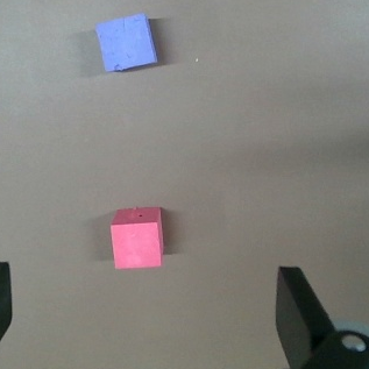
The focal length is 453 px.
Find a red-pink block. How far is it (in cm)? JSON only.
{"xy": [137, 239], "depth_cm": 57.4}
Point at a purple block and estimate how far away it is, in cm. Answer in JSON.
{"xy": [125, 45], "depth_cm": 54.5}
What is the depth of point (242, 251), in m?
0.630
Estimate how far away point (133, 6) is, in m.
0.590
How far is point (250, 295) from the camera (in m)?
0.638
